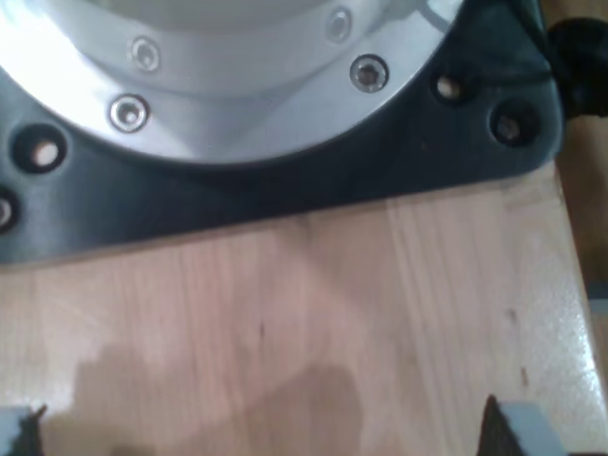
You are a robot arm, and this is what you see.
(1) Tell me the distance between the camera and the metal flange seen at [244, 76].
a. 4.8 inches
b. 8.0 inches
Solution: a.
(2) What's the spatial distance between the dark base plate seen at [257, 188] and the metal flange seen at [244, 76]?
a. 3.7 inches
b. 1.8 inches
c. 0.9 inches
d. 0.4 inches
Solution: b.
(3) Quick one: depth of the spot at pixel [262, 259]?
a. 1.7 inches
b. 7.2 inches
c. 15.0 inches
d. 3.5 inches
Solution: b.
(4) Tell me the distance from the viewpoint to the spot at pixel [69, 370].
a. 13.6 inches
b. 7.0 inches
Solution: b.
(5) please estimate depth for the spot at pixel [79, 369]
a. 7.0 inches
b. 3.2 inches
Solution: a.
(6) How far does the camera sit from the dark base plate seen at [257, 188]?
a. 4.6 inches
b. 6.5 inches
Solution: b.
